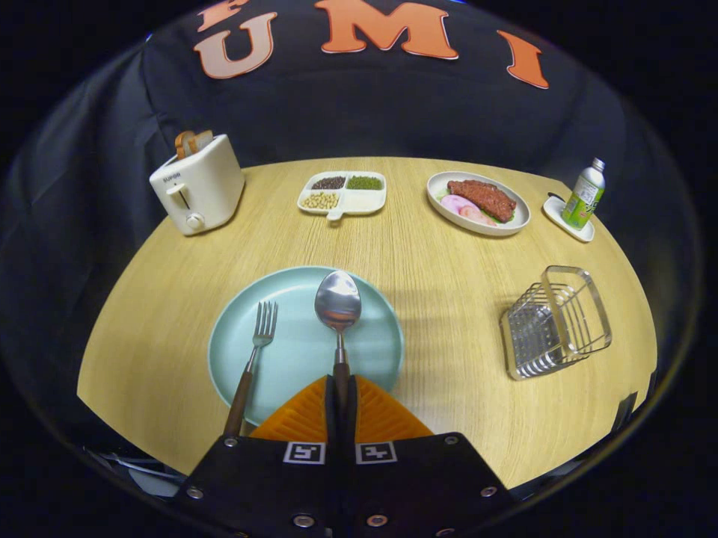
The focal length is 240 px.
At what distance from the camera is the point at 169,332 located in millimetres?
251

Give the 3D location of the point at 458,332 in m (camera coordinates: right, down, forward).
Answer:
(0.111, 0.079, 0.248)

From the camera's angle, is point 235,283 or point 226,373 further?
point 235,283

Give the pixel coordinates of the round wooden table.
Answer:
(440, 261)

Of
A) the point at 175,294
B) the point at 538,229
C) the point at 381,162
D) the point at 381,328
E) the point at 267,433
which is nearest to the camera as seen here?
the point at 267,433

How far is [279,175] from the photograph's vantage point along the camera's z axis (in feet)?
1.792

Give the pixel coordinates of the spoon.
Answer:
(338, 302)

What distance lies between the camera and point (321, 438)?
72 mm

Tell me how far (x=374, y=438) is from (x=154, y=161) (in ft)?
3.556

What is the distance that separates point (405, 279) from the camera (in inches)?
11.94

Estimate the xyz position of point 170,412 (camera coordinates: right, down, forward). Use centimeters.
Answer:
(-21.5, 19.0, 16.9)

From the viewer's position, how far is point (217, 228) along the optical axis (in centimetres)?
40.9

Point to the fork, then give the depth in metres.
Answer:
(253, 359), 0.217 metres

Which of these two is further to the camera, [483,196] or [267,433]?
[483,196]

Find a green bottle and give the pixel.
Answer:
(583,196)

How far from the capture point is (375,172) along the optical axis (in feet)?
1.719

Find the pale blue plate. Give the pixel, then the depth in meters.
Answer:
(373, 347), 0.233 meters

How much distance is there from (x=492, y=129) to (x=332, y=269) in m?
0.665

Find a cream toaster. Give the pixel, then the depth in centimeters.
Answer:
[197, 187], 32.0 centimeters

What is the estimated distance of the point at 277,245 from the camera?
1.188ft

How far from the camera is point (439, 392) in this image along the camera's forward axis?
20.1 centimetres

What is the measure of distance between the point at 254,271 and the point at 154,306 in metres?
0.188

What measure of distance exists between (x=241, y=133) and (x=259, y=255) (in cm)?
57.8
